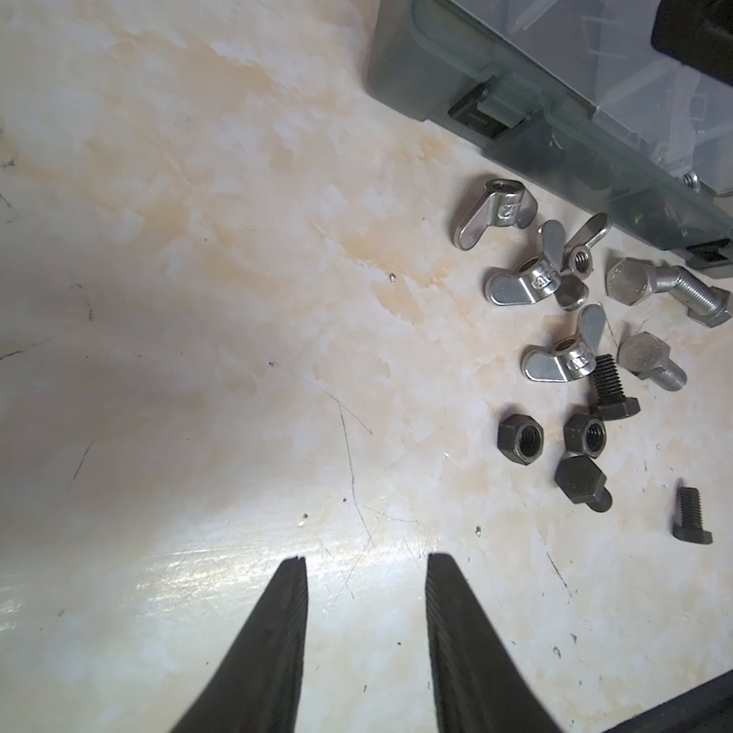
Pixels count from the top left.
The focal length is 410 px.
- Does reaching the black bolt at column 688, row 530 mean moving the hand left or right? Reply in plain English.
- Measured against the claw, the black bolt at column 688, row 530 lies right.
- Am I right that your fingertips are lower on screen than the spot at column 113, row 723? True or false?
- False.
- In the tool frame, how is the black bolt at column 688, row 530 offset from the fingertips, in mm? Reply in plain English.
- In the end effector's frame, the offset from the fingertips to the black bolt at column 688, row 530 is 212 mm to the right, 125 mm down and 124 mm forward.
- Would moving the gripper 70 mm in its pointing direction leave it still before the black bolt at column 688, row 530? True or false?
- true
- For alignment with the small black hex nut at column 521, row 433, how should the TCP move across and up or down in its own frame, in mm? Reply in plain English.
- The in-plane displacement from the gripper axis to the small black hex nut at column 521, row 433 amounts to 82 mm to the right and 39 mm down.
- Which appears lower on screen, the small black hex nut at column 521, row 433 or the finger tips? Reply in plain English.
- In the frame, the finger tips appear lower than the small black hex nut at column 521, row 433.
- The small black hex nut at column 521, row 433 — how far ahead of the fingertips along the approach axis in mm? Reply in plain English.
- The gripper's remaining advance to be level with the small black hex nut at column 521, row 433 is 105 mm.
